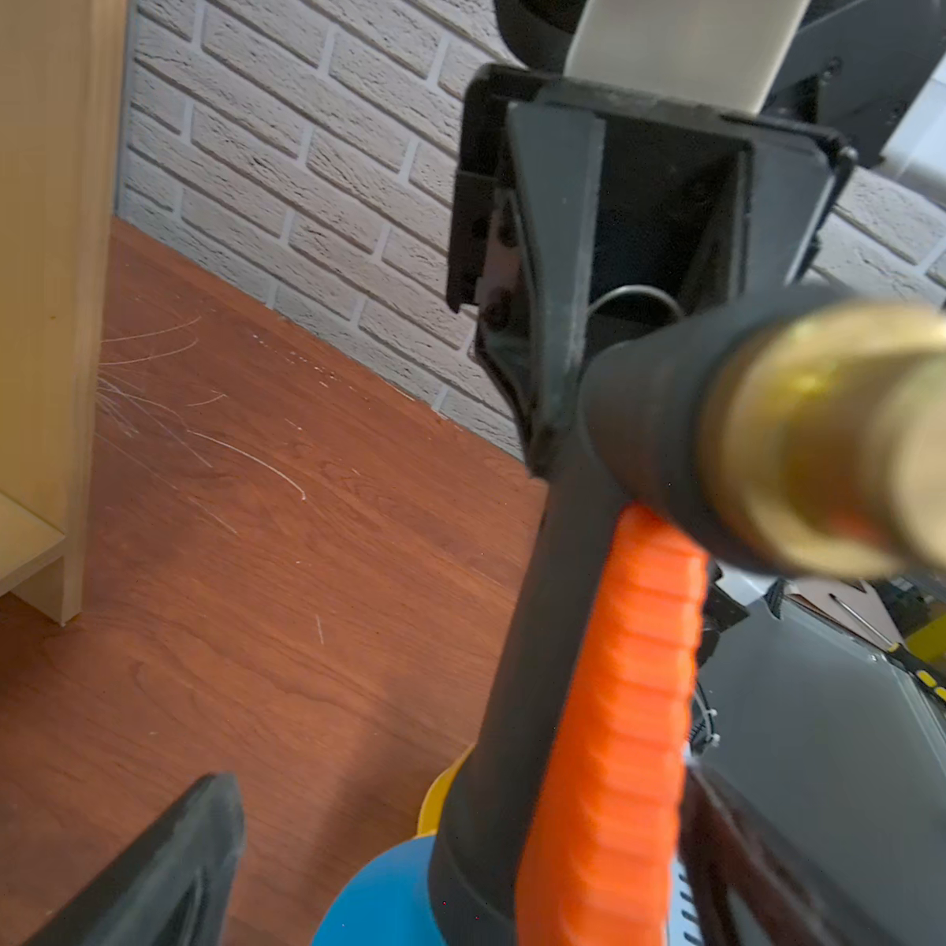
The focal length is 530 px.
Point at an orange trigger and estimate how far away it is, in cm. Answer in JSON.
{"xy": [619, 697], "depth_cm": 7.4}
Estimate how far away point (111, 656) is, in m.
0.317
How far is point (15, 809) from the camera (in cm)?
25.3
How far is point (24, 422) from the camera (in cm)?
24.4
